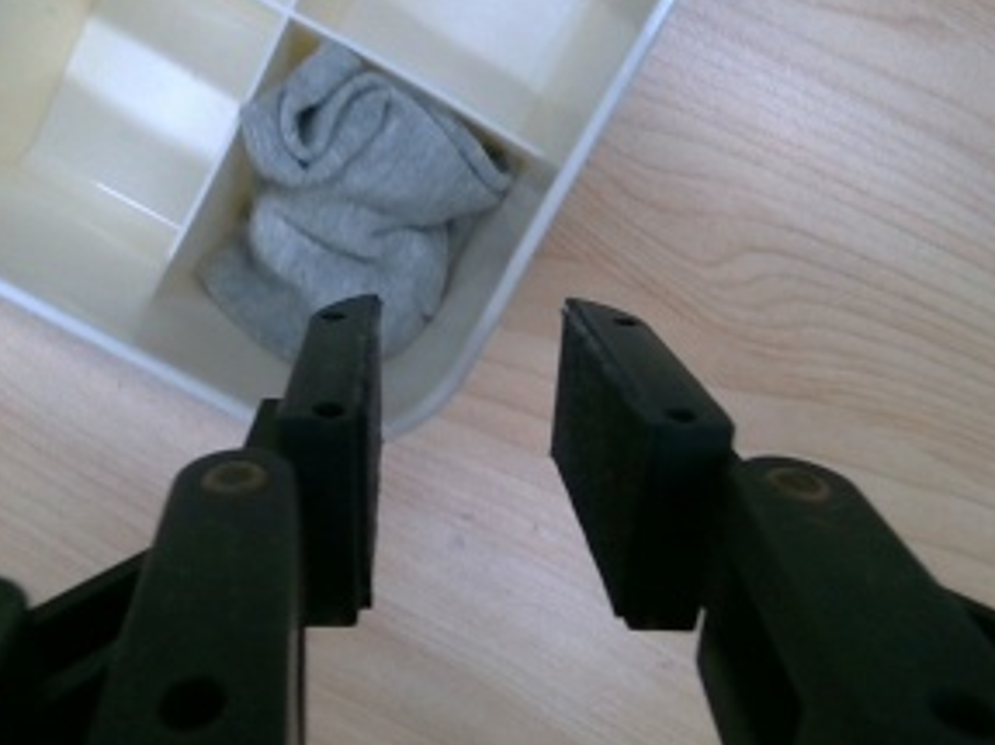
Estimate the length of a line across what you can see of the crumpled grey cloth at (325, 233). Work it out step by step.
Physical span: about 6.4 cm
Endpoints: (260, 341), (414, 90)
Span in the image = sqrt((414 - 260)^2 + (341 - 90)^2) = 294 px
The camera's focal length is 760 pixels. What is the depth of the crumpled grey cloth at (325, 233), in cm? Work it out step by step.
Distance from the camera = focal length * physical span / span in the image = 760 * 6.4 / 294 = 16.5 cm
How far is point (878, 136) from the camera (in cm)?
19.6
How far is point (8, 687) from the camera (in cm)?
5.2
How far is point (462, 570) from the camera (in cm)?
22.0
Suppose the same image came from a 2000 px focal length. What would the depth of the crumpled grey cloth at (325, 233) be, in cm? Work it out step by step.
Distance from the camera = focal length * physical span / span in the image = 2000 * 6.4 / 294 = 43.5 cm
